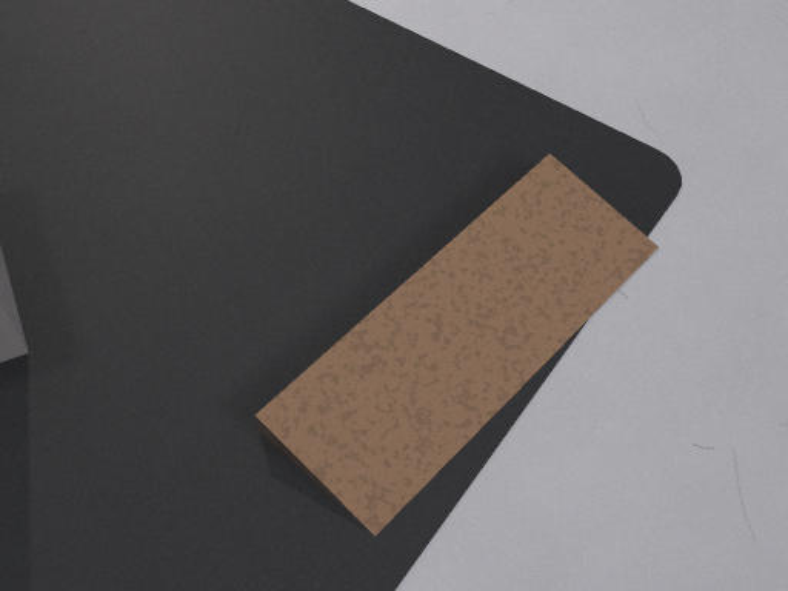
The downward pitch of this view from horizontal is 56 deg.
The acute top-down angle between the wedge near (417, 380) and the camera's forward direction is 43 deg.
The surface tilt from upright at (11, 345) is 0 deg.
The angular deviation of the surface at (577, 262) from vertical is 78 deg.
